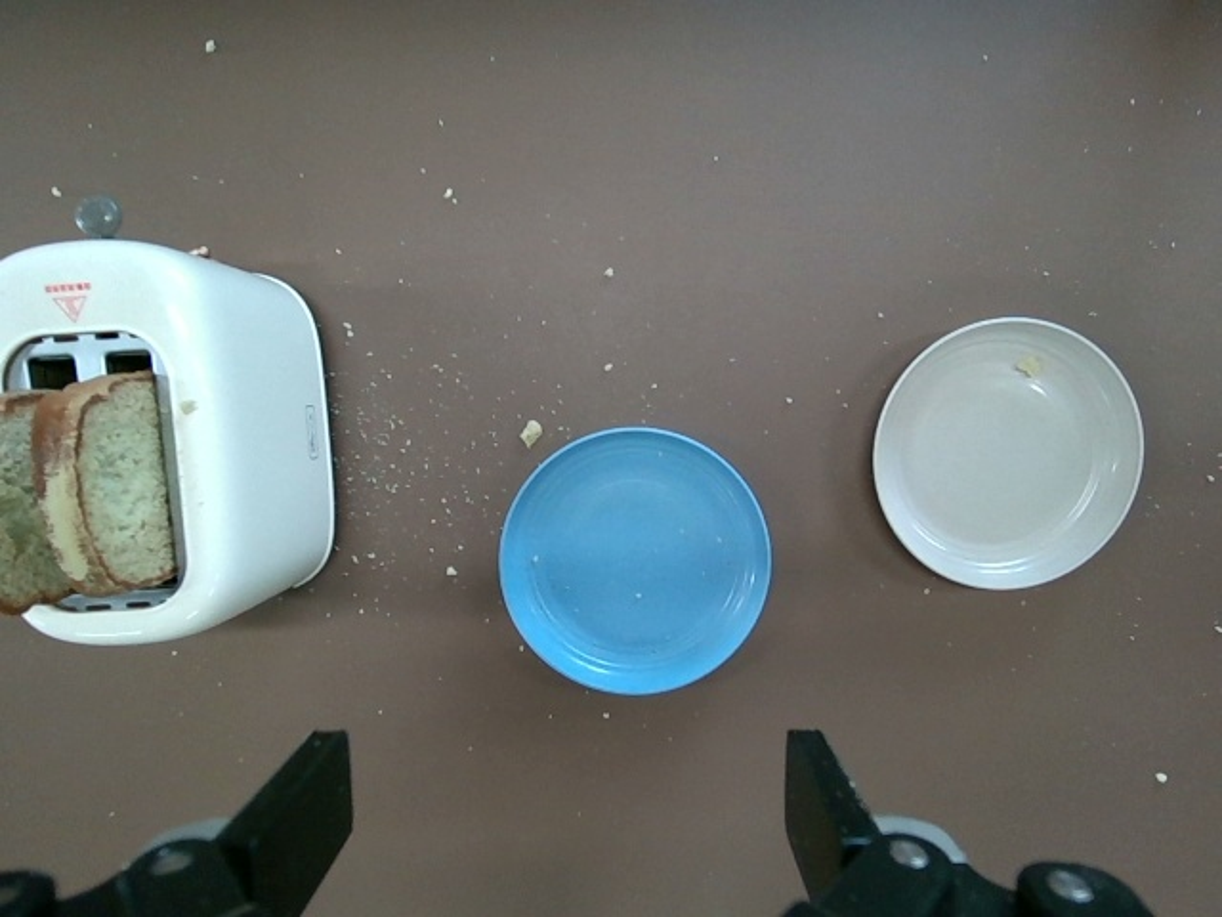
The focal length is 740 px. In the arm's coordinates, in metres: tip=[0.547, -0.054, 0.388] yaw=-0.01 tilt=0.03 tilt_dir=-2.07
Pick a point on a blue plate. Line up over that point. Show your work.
Blue plate: at (634, 543)
Spot straight below the gripper: (611, 491)
Gap right in the picture ≈ 0.017 m
Gap up in the picture ≈ -0.040 m
Picture right, in the arm's axes = (cos(yaw), sin(yaw)) = (cos(-0.01), sin(-0.01)) = (1.000, -0.010)
Picture up, in the arm's axes = (-sin(yaw), cos(yaw)) = (0.010, 1.000)
Move = gap right · picture right + gap up · picture up = 0.017 · (1.000, -0.010) + (-0.040) · (0.010, 1.000) = (0.017, -0.040) m
New position = tip + move = (0.547, -0.054) + (0.017, -0.040) = (0.564, -0.094) m
Length of the move = √(0.017² + (-0.040)²) = 0.043 m
Lined up to begin with (within 0.02 m)? 0.043 ≥ 0.02, so no
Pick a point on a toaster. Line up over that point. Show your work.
Toaster: at (90, 306)
Spot straight below the gripper: (611, 491)
Gap right in the picture ≈ -0.270 m
Gap up in the picture ≈ 0.125 m
Picture right, in the arm's axes = (cos(yaw), sin(yaw)) = (cos(-0.01), sin(-0.01)) = (1.000, -0.010)
Picture up, in the arm's axes = (-sin(yaw), cos(yaw)) = (0.010, 1.000)
Move = gap right · picture right + gap up · picture up = -0.270 · (1.000, -0.010) + 0.125 · (0.010, 1.000) = (-0.269, 0.128) m
New position = tip + move = (0.547, -0.054) + (-0.269, 0.128) = (0.278, 0.074) m
Length of the move = √((-0.269)² + 0.128²) = 0.298 m
Lined up to begin with (within 0.02 m)? 0.298 ≥ 0.02, so no
